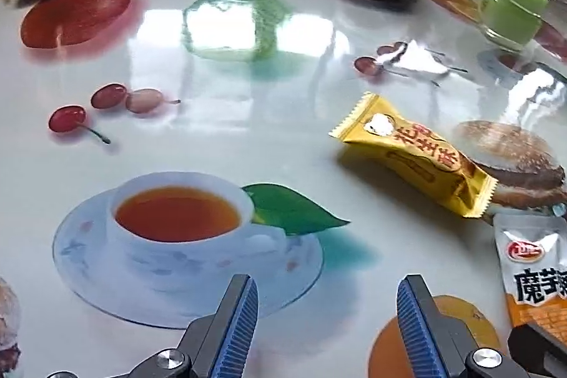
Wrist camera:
1. What's the end-to-end length of the yellow candy bar at (401, 144)? No need to be exact.
3in
2. Is the small green jar farther from the camera than the yellow candy bar at (401, 144), or is it the other way around?
the small green jar
3. Would the yellow candy bar at (401, 144) make it through a 0.4in-wide passage? Return a boolean.
false
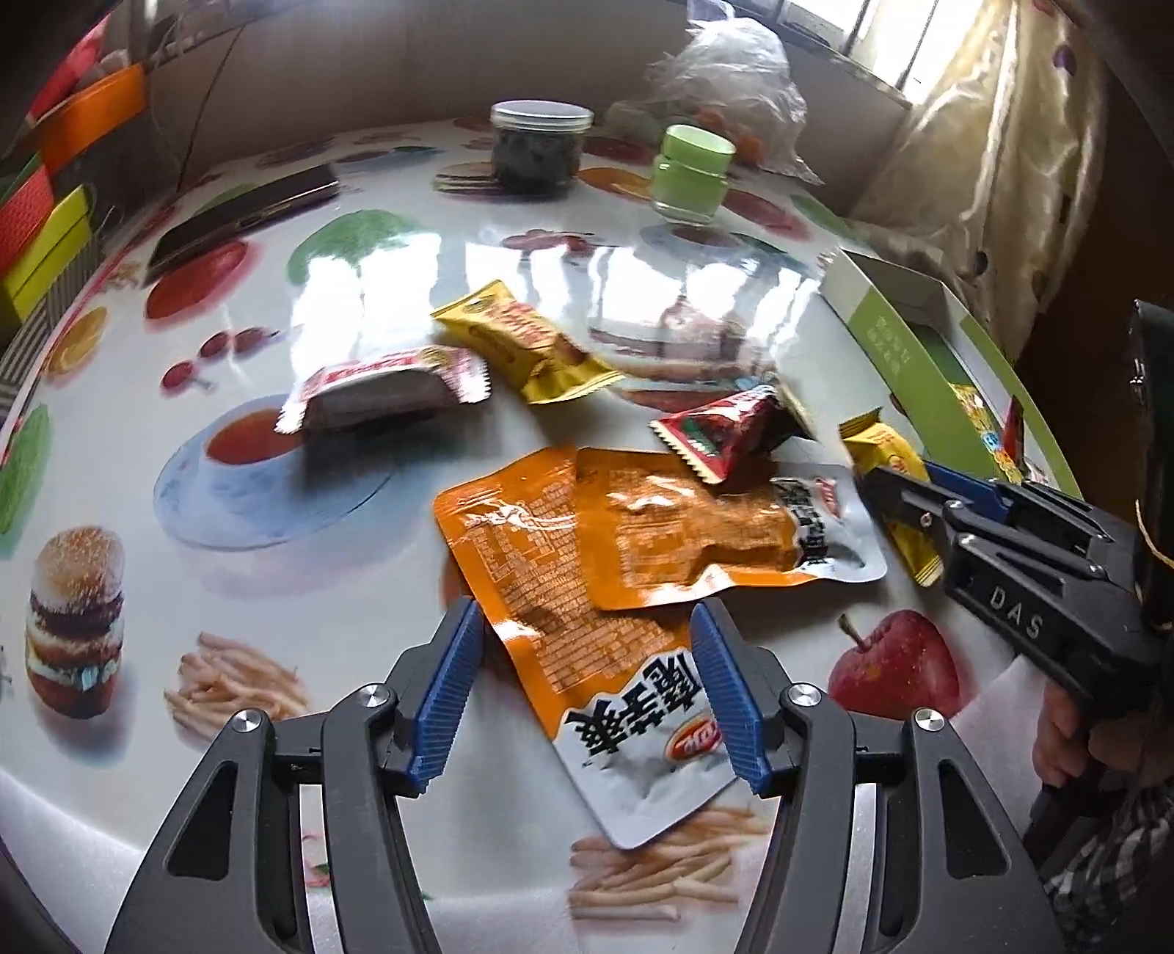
4. Is the yellow packet at (491, 323) farther from the camera than the phone at (266, 203), or is it the other way around?
the phone
